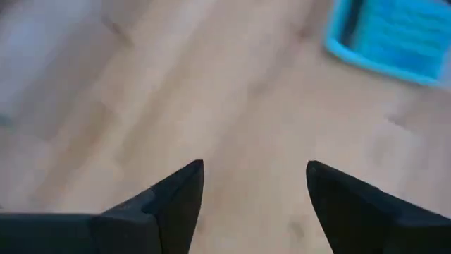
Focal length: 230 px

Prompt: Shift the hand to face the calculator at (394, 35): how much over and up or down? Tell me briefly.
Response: I'd say 8.3 inches right and 2.8 inches up.

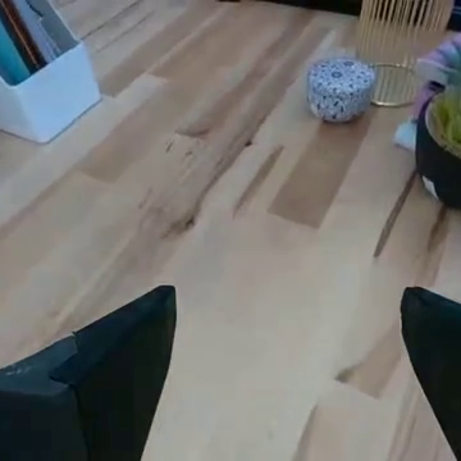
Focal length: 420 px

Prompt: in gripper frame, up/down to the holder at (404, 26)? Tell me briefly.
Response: Move 4.5 inches up.

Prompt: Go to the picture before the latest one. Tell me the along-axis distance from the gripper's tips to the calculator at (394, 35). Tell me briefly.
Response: Around 8.9 inches to go.

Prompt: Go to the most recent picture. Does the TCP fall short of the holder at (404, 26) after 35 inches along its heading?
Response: No

